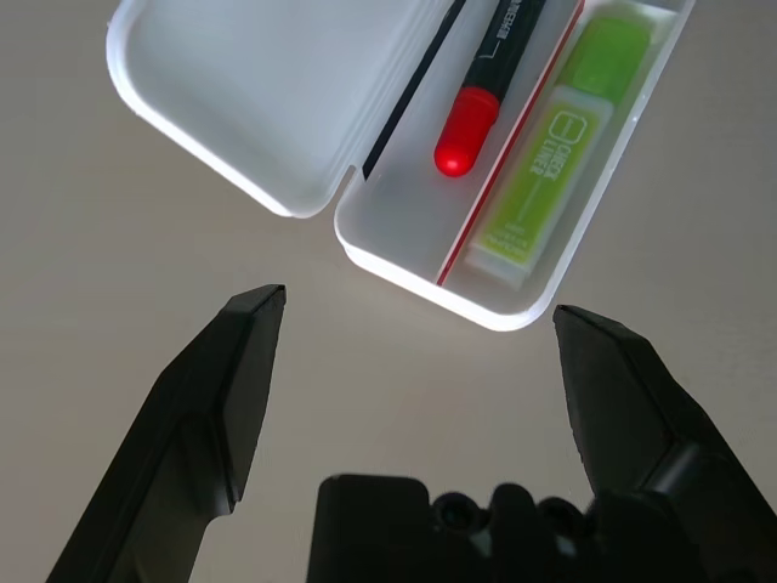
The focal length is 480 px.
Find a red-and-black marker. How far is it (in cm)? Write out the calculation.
Location: (474, 115)
Opposite edges: (467, 75), (506, 92)
Span in pixels = sqrt((506 - 467)^2 + (92 - 75)^2) = 43 px
Physical span: about 1.7 cm
Distance = focal length * physical span / span in pixels = 480 * 1.7 / 43 = 19.0 cm
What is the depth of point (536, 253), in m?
0.173
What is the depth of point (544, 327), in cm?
17.4
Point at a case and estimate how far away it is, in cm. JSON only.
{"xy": [317, 102], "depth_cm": 17.9}
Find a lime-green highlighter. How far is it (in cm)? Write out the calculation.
Location: (608, 54)
Opposite edges: (532, 130), (588, 159)
Span in pixels = sqrt((588 - 532)^2 + (159 - 130)^2) = 63 px
Physical span: about 2.4 cm
Distance = focal length * physical span / span in pixels = 480 * 2.4 / 63 = 18.3 cm
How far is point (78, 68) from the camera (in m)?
0.262
